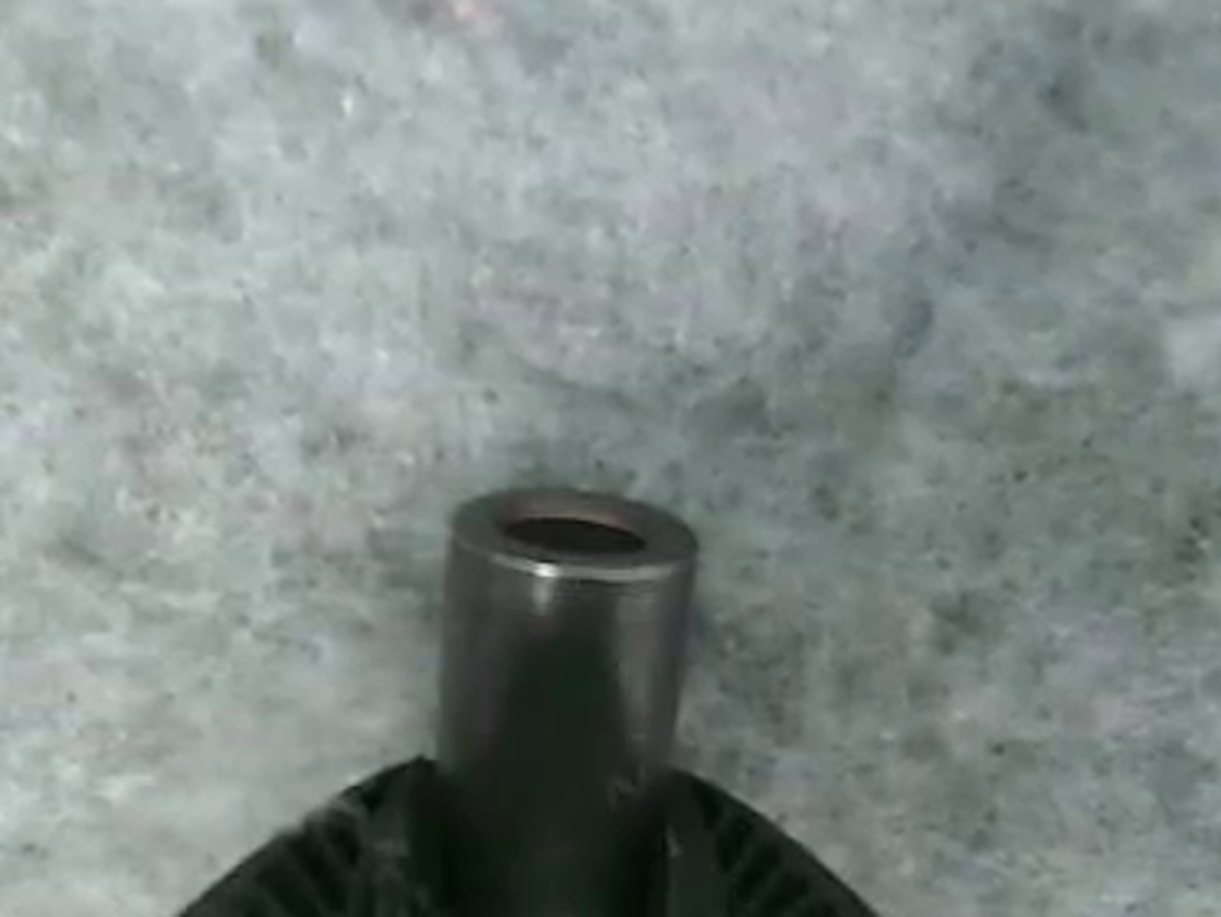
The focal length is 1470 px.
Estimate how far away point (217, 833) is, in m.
0.13
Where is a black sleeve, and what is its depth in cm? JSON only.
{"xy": [558, 709], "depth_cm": 10.7}
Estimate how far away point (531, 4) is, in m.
0.11
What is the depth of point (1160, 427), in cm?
12.2
